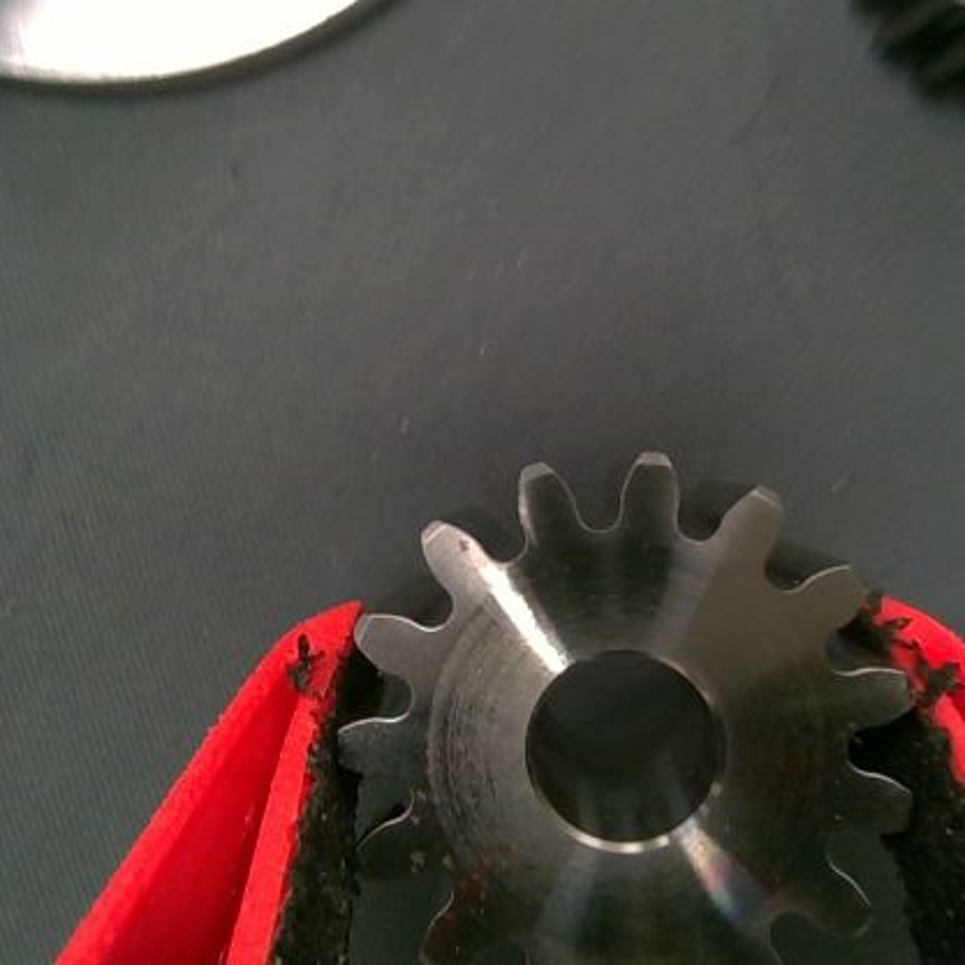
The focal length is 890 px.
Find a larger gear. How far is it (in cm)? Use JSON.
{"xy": [595, 843], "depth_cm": 7.4}
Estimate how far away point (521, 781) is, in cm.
7.4
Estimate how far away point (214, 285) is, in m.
0.138
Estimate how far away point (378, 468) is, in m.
0.143
